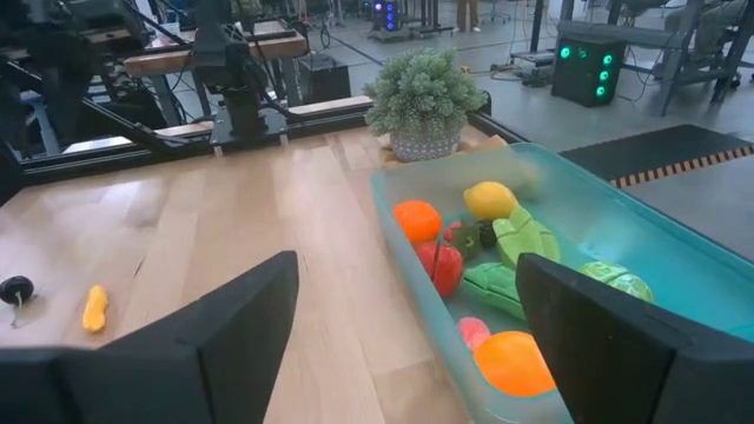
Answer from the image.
Q1. Range to the orange fruit located at (509, 358)?
A1. Close to 0.214 meters.

Q2. left/right distance from the fingertips to the tupperware
A2. My estimate is 0.199 meters to the right.

Q3. Please state the horizontal and vertical adjustment that aligns the gripper's axis with the orange fruit located at (509, 358).
A3. That's 0.065 meters to the right and 0.099 meters down.

Q4. How far ahead of the fingertips is the tupperware, measured along the gripper's pointing direction?
A4. Close to 0.218 meters.

